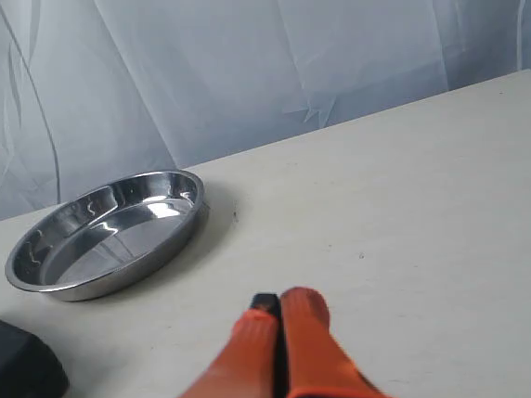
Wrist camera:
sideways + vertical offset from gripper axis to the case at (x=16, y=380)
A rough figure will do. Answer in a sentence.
The lateral and vertical move bringing the gripper in line with the case at (x=16, y=380) is 20 centimeters left and 17 centimeters down.
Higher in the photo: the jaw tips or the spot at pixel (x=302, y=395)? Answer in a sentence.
In the photo, the jaw tips appear higher than the spot at pixel (x=302, y=395).
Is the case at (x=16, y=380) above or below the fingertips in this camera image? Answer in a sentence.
The case at (x=16, y=380) appears below the fingertips in the camera image.
